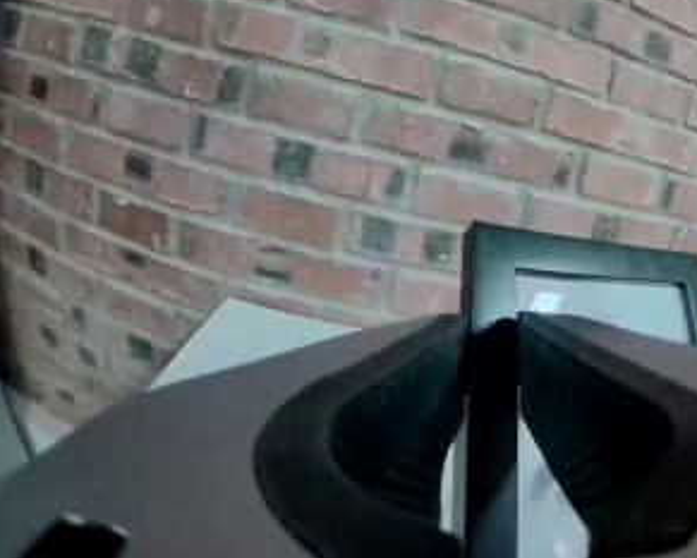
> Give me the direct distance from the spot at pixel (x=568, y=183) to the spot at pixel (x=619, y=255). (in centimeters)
27.4
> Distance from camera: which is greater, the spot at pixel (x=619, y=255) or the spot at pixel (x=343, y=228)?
spot at pixel (x=343, y=228)
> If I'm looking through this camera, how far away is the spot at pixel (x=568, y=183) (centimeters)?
32.8
